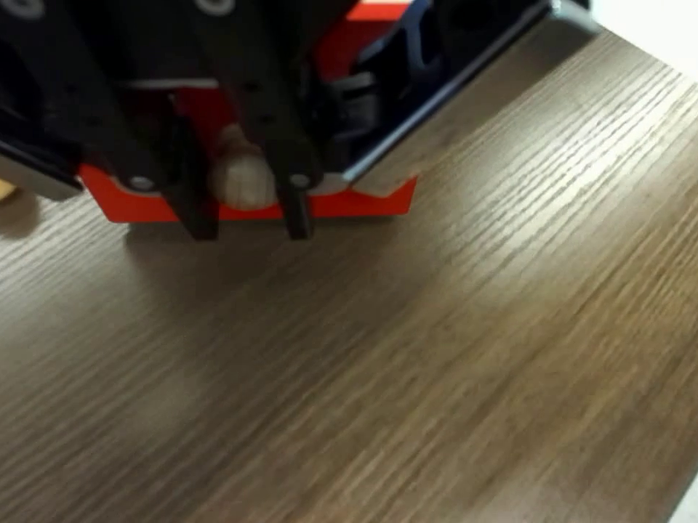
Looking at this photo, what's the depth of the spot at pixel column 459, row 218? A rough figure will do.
23 centimetres.
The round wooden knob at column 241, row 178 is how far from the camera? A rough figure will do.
16 centimetres.
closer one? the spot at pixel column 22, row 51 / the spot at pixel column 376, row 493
The spot at pixel column 22, row 51.
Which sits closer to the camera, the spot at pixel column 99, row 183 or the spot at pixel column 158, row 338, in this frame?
The spot at pixel column 99, row 183.
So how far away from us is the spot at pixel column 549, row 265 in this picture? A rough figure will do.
22 centimetres.
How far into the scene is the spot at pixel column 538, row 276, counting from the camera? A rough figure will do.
22 centimetres.
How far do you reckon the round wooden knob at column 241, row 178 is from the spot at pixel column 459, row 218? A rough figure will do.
10 centimetres.
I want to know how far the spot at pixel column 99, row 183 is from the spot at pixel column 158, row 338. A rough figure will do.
6 centimetres.
